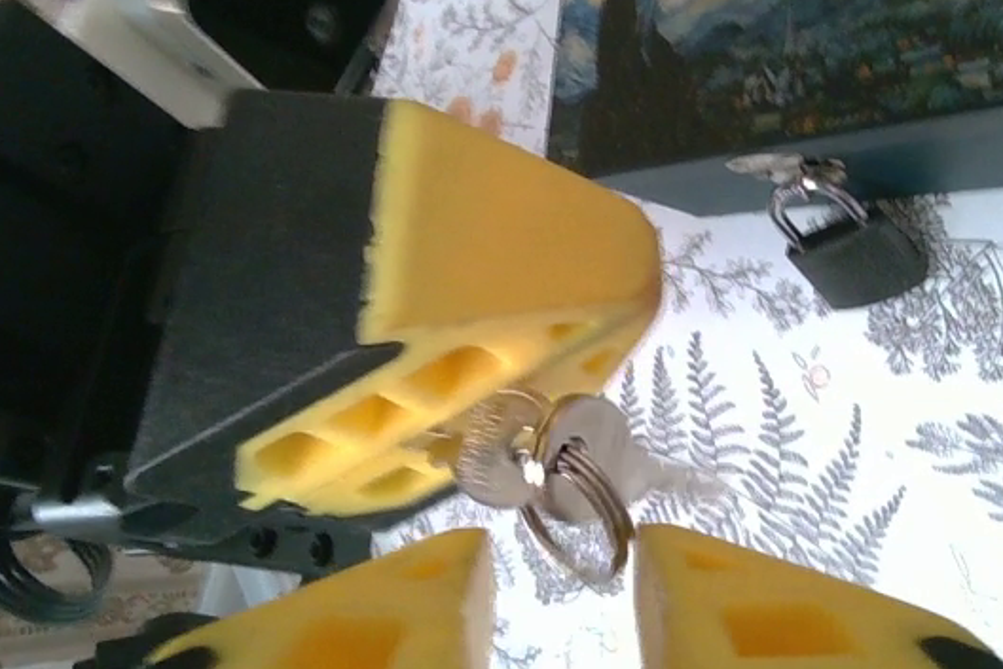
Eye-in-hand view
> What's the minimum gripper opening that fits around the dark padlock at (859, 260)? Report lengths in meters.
Edge to edge, the dark padlock at (859, 260) spans 0.030 metres.
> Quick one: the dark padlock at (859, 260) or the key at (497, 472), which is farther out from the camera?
Of the key at (497, 472) and the dark padlock at (859, 260), the more distant from the viewpoint is the dark padlock.
